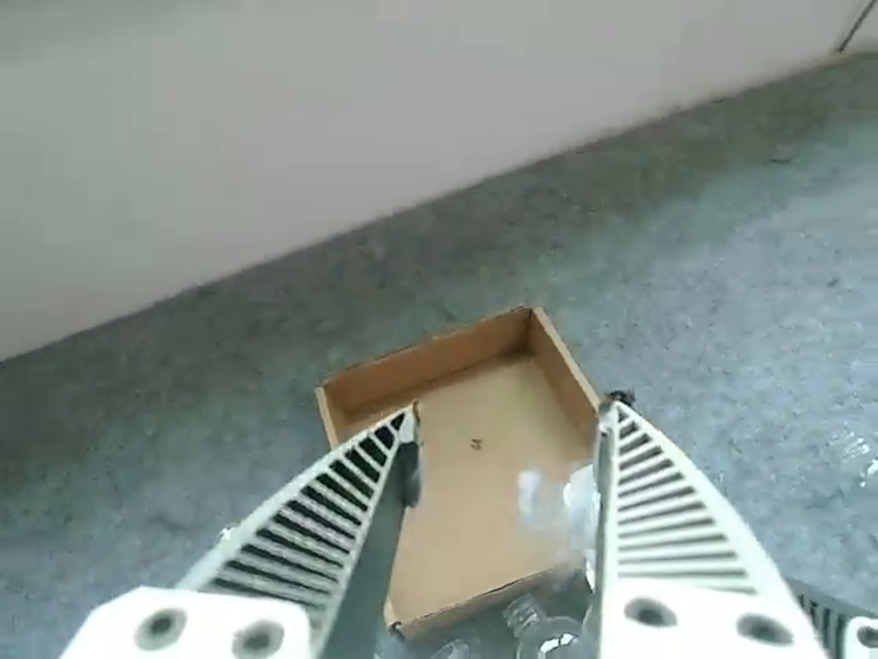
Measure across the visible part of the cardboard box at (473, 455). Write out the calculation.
Real size ≈ 16.0 cm
Edges: (432, 339), (520, 588)
Size in the image = √((520 - 432)² + (588 - 339)²) = 264 px
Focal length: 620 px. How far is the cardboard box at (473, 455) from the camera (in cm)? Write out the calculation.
Distance = focal length × real size / size in the image = 620 × 16.0 / 264 = 37.6 cm
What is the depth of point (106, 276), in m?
0.47
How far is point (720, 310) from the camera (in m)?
0.44
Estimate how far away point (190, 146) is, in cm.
42.4
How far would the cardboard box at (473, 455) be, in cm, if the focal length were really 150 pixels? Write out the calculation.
Distance = focal length × real size / size in the image = 150 × 16.0 / 264 = 9.1 cm
